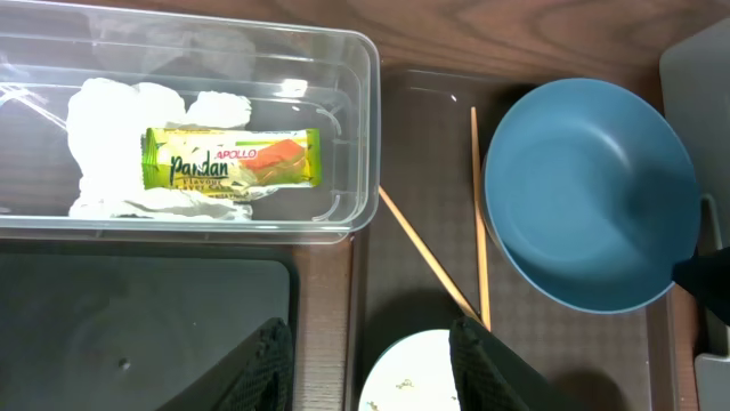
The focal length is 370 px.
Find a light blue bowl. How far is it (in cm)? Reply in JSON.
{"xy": [591, 190], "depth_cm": 36.0}
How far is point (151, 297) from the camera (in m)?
0.294
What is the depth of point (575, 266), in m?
0.346
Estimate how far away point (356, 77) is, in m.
0.265
